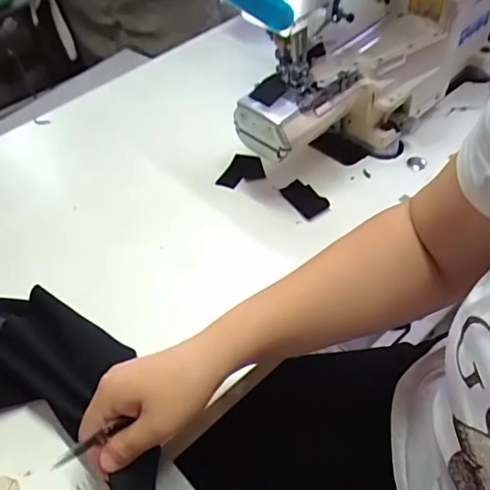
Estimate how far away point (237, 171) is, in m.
0.63
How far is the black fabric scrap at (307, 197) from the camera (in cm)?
59.5
